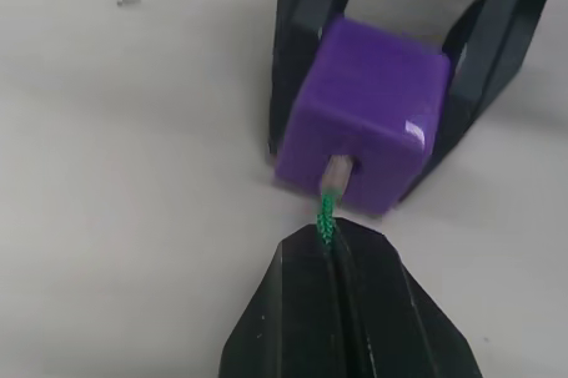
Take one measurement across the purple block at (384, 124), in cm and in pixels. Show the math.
Actual size ≈ 3.0 cm
Opposite edges: (300, 93), (434, 143)
Size in pixels = √((434 − 300)² + (143 − 93)²) = 143 px
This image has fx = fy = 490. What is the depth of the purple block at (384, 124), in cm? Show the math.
Distance = focal length × actual size / size in pixels = 490 × 3.0 / 143 = 10.3 cm
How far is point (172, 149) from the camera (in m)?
0.122
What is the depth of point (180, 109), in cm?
12.9
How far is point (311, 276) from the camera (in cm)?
7.3
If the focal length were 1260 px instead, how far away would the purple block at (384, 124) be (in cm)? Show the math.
Distance = focal length × actual size / size in pixels = 1260 × 3.0 / 143 = 26.4 cm
